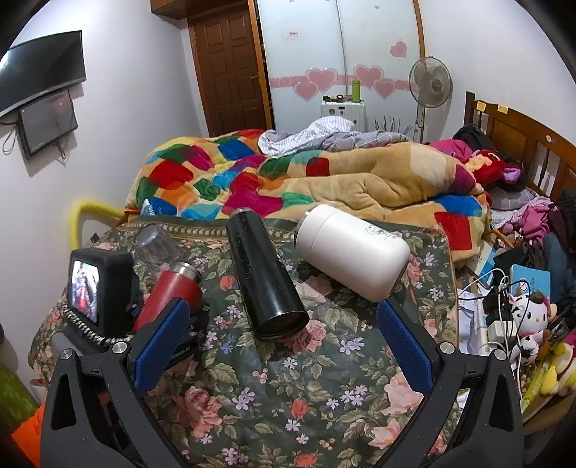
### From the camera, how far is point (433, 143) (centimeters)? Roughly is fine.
101 cm.

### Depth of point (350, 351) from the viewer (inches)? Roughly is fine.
9 in.

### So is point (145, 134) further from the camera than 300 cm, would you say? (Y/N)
N.

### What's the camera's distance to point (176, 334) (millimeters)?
93 mm.

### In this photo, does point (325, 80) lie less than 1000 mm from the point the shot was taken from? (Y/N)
N.

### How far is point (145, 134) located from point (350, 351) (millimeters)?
2064 mm.

